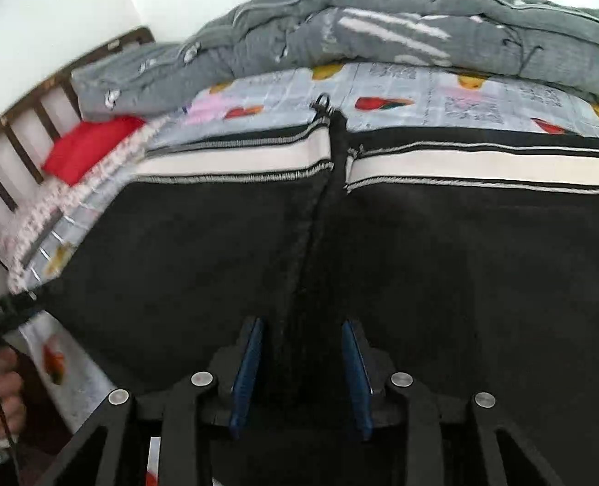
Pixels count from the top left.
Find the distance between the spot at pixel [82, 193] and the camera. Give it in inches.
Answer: 18.2
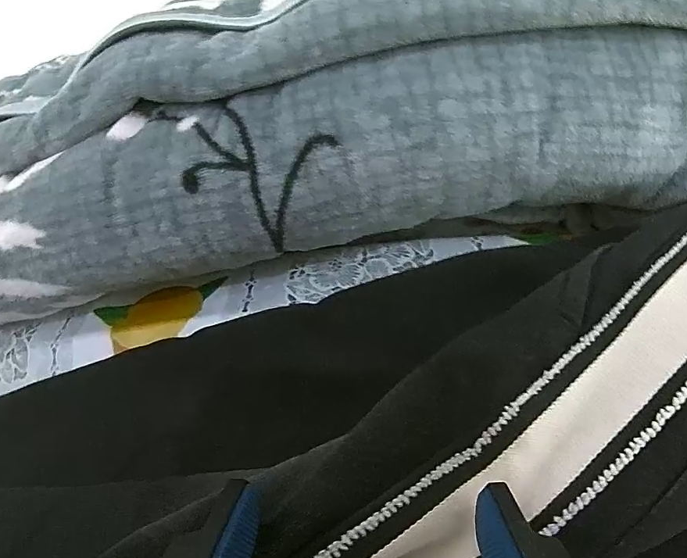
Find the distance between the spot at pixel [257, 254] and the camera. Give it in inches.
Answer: 8.9
